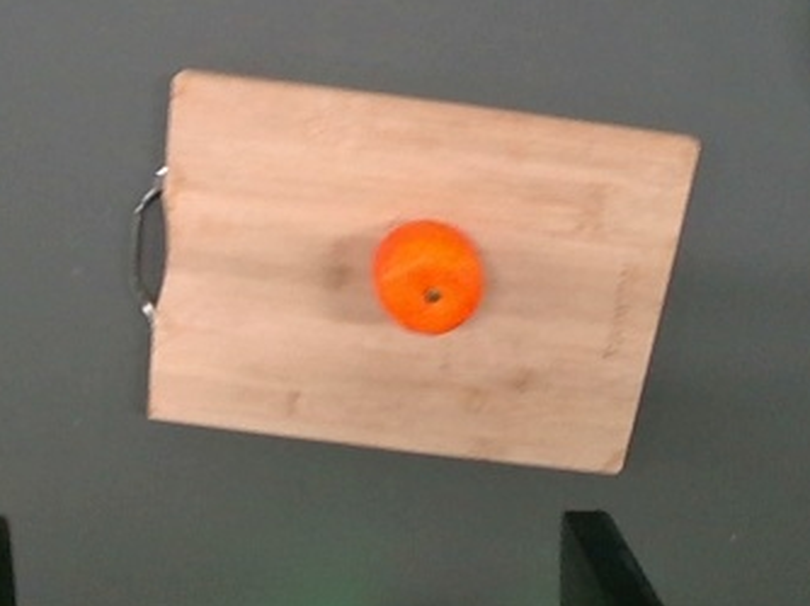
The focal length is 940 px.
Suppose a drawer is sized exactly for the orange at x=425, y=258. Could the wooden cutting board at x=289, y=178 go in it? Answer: no
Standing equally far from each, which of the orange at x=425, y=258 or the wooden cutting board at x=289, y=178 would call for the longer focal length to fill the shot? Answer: the orange
